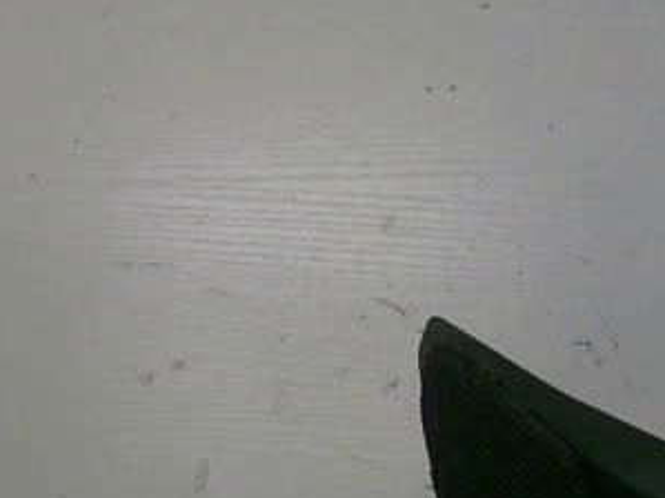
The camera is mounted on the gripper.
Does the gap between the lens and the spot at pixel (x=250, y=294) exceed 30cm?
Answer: yep
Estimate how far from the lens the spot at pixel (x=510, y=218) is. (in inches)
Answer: 16.4in
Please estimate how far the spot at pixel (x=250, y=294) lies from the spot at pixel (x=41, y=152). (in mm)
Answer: 140mm
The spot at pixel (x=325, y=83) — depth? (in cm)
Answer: 44.4cm
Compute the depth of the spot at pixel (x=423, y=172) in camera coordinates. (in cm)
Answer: 42.6cm
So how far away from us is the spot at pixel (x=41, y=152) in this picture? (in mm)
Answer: 447mm
